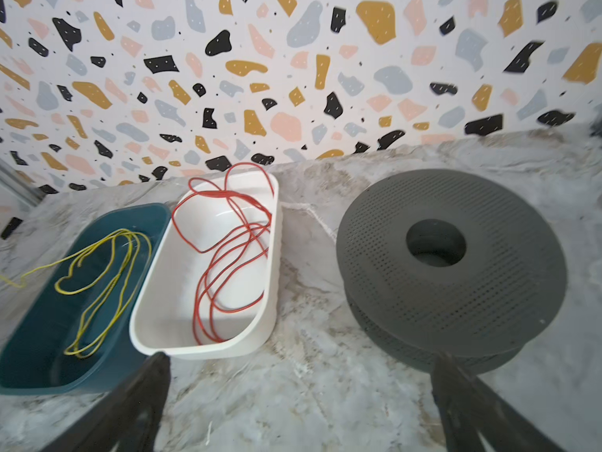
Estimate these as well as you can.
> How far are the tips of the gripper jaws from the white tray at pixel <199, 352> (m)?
0.200 m.
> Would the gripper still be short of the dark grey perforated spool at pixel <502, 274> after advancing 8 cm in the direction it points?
Yes.
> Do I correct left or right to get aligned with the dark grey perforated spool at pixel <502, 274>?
Right.
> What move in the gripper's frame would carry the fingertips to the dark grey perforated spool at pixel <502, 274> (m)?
Right 0.176 m, down 0.060 m and forward 0.119 m.
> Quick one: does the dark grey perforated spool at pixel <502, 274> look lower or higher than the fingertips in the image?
Higher.
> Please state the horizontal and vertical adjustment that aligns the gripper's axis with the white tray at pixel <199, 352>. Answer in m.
Left 0.094 m and down 0.138 m.
